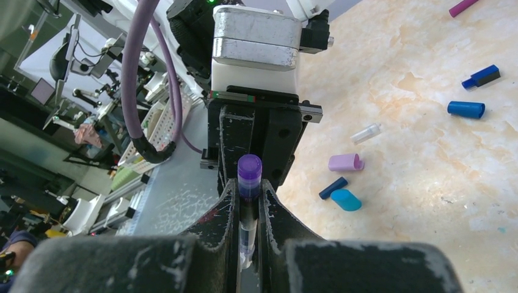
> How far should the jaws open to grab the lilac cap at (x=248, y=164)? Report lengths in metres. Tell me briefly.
Roughly 0.010 metres.
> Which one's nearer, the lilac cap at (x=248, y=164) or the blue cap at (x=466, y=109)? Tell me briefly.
Looks like the lilac cap.
